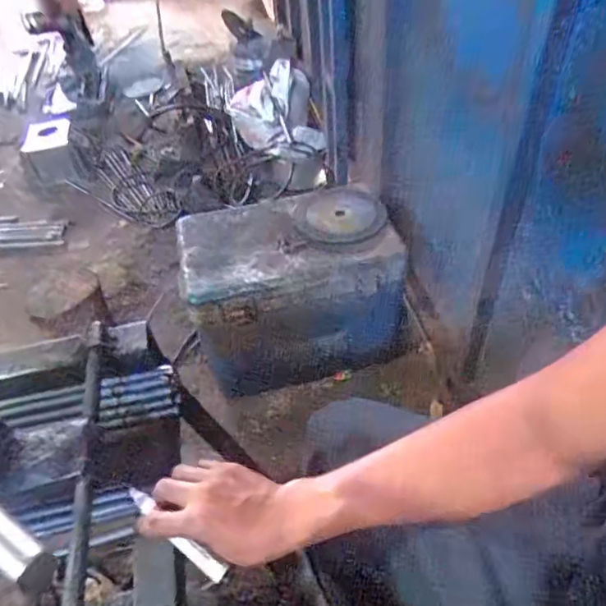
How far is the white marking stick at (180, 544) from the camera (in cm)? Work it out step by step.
Opposite edges: (128, 490), (224, 577)
Actual size: about 11.4 cm
Size in the image = sqrt((224 - 128)^2 + (577 - 490)^2) = 130 px
Focal length: about 520 px
Distance = focal length * actual size / size in the image = 520 * 11.4 / 130 = 45.6 cm
